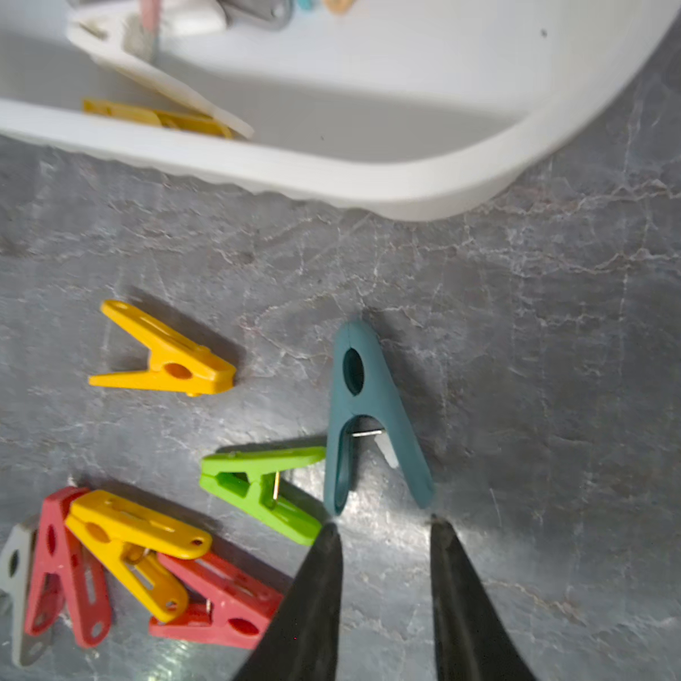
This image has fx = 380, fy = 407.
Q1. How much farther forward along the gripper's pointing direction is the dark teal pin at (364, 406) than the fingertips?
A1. I'd say 1.3 inches.

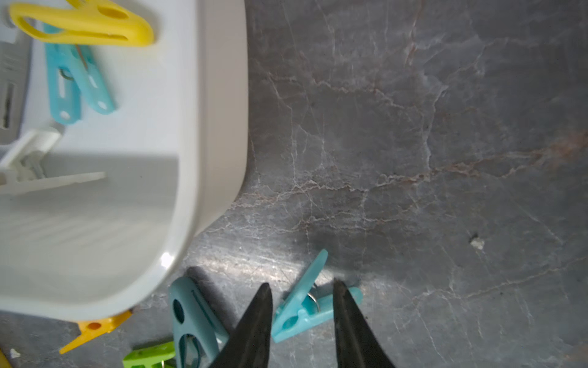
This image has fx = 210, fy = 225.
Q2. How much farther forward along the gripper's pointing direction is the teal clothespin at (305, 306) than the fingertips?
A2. I'd say 0.5 inches.

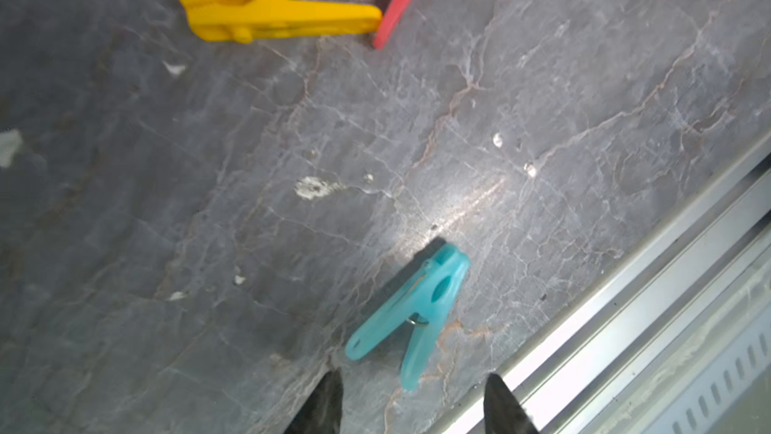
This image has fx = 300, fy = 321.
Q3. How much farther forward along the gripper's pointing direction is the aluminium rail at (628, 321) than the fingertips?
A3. I'd say 2.2 inches.

